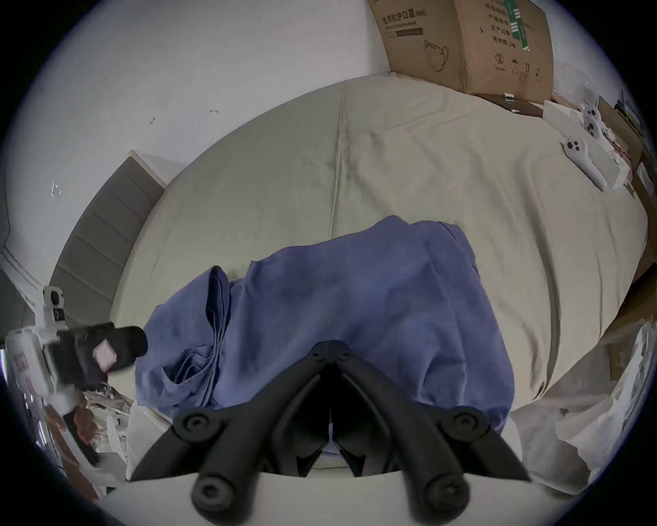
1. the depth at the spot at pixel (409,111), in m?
Roughly 0.303 m
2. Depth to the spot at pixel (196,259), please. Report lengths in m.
Roughly 0.285 m
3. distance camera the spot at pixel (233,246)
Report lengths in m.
Roughly 0.257 m
